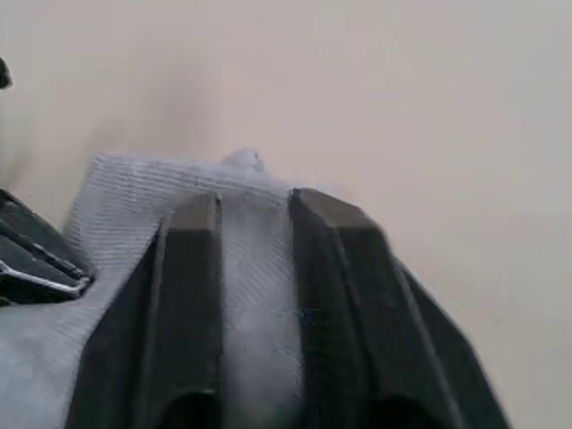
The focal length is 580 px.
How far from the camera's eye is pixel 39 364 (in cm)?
11.1

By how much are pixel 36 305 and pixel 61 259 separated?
1.2 cm

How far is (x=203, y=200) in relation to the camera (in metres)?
0.091

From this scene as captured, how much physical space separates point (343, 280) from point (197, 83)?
16.2 centimetres

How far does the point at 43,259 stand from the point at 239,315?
0.211ft

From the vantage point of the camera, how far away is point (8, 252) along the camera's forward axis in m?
0.134

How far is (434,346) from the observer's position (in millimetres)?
67

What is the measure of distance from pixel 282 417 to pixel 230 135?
12.0cm

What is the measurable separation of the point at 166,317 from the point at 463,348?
0.034 meters

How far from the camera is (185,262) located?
0.074m

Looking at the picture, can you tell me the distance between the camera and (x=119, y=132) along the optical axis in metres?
0.209

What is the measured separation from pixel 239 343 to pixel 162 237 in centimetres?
2.1

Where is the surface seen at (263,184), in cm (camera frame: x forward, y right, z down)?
(11.2, -0.5, -0.6)

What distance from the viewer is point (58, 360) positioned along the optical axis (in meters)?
0.112

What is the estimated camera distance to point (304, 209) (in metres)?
0.091

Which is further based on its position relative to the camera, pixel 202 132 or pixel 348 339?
pixel 202 132

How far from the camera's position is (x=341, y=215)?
0.278 feet

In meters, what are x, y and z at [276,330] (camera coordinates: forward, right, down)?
(0.090, -0.002, 0.018)

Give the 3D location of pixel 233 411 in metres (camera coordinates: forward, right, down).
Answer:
(0.082, -0.007, 0.028)
